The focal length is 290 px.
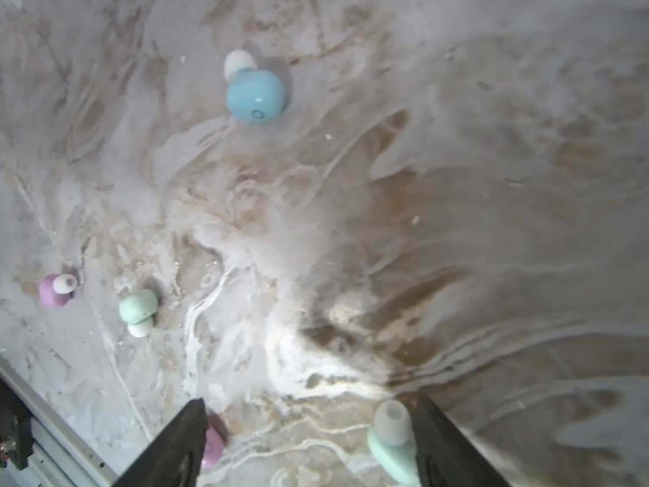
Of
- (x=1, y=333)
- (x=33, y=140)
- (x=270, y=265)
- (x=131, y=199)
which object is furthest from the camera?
(x=1, y=333)

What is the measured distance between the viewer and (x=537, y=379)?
90 mm

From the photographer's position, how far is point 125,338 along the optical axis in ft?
0.576

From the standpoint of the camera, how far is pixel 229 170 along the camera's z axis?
0.123 meters

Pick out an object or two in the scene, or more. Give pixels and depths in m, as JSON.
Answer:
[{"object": "mint earbud", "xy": [138, 309], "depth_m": 0.146}, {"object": "blue earbud", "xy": [255, 94], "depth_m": 0.098}, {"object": "pink earbud", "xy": [50, 294], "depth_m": 0.179}]

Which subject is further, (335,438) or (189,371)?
(189,371)

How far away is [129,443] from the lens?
0.634 feet

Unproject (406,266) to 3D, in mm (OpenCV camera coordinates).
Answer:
(28, 7, 100)

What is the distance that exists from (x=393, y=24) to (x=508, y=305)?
86mm

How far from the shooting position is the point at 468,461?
0.069 m

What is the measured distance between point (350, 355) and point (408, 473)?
1.68 inches

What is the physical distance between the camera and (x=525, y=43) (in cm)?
7.9

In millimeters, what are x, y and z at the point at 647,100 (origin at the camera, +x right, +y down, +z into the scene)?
(75, -31, 72)

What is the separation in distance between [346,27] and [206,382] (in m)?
0.161

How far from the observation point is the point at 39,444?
0.262m

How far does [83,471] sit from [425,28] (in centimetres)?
36.6

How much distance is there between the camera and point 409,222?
0.319 ft

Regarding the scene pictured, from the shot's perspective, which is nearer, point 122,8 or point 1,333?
point 122,8
